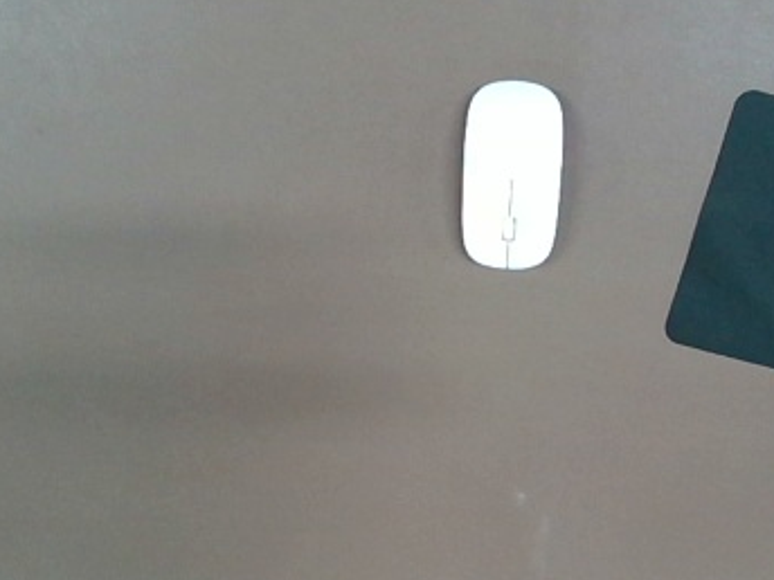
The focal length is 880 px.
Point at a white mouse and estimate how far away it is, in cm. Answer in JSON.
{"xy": [514, 118], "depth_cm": 51.7}
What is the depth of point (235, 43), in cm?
52.0
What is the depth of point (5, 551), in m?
0.596
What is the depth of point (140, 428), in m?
0.575
